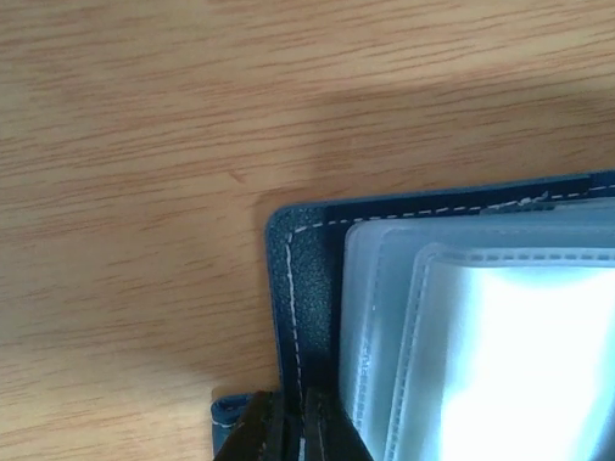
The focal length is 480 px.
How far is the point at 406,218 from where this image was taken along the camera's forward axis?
0.084 metres

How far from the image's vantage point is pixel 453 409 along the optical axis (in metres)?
0.088

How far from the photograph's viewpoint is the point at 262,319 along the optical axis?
3.58 inches

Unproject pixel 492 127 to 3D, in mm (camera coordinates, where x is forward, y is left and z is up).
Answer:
(82, -31, 17)

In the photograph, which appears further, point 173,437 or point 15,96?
point 173,437

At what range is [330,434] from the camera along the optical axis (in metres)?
0.071

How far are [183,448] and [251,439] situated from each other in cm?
4.0

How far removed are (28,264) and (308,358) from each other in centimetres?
5.3

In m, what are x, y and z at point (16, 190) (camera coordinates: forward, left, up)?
(0.075, 0.047, 0.006)

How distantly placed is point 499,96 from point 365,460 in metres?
0.061

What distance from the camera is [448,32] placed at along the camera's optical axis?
7.5 cm

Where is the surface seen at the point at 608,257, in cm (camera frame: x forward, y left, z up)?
(7.7, -4.8, -0.4)

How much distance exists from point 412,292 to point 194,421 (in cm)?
5.5

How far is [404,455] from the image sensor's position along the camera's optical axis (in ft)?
0.311

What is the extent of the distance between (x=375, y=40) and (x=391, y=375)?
57 mm

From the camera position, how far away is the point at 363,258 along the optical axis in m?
0.080

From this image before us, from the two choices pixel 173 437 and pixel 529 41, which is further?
pixel 173 437

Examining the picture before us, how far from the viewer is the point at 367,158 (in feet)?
0.266

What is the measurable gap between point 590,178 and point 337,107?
48 millimetres

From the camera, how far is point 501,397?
0.088 meters
